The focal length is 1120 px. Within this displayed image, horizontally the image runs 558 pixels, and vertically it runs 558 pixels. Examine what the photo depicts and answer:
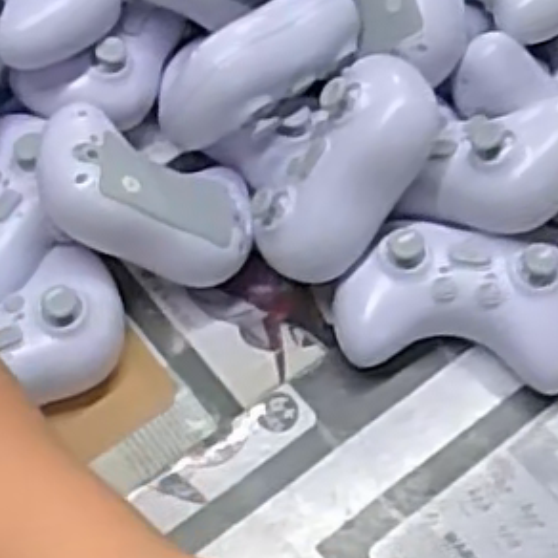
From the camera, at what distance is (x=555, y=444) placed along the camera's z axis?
522mm

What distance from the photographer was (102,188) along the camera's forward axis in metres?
0.50

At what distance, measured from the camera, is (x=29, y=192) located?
1.766 ft

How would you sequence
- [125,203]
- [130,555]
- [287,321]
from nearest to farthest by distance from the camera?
[130,555] < [125,203] < [287,321]

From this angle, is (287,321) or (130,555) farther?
(287,321)

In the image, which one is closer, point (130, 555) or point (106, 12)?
point (130, 555)

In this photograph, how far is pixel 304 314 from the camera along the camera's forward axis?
1.824ft

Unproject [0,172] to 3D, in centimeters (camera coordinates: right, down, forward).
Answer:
(-13.6, -5.2, 53.8)

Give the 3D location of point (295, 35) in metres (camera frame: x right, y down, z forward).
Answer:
(0.008, -0.118, 0.537)

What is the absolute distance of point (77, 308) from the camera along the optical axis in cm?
50.1

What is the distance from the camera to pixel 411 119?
1.652 feet

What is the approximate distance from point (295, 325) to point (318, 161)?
0.09m

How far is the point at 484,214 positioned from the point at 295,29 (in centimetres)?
12.5

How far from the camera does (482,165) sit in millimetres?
517

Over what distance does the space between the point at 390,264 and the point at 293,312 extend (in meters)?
0.06

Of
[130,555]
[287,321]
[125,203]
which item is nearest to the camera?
[130,555]

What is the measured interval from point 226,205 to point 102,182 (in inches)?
2.66

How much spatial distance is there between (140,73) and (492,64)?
0.18 meters

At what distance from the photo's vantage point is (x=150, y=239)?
1.682ft

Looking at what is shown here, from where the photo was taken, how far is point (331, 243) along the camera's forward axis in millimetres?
521

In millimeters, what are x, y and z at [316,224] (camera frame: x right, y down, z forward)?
(17, -25, 519)

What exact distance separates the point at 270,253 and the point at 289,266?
0.036 ft
